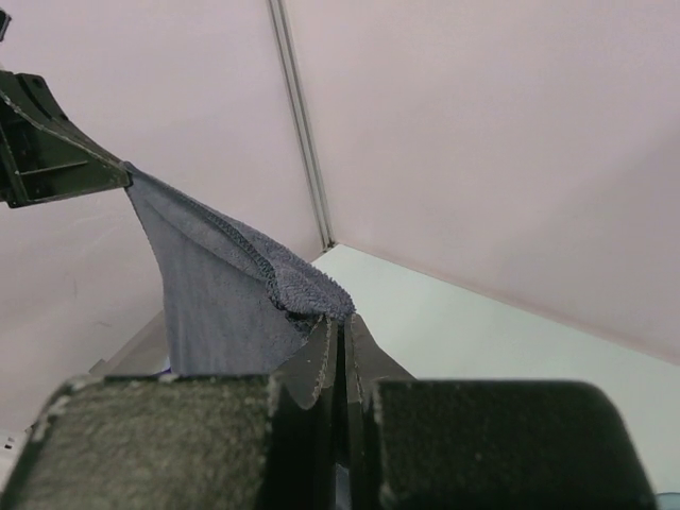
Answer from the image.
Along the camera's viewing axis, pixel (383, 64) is 80.7cm out.
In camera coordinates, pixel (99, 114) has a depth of 75.0cm.
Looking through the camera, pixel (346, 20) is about 81.2cm away.
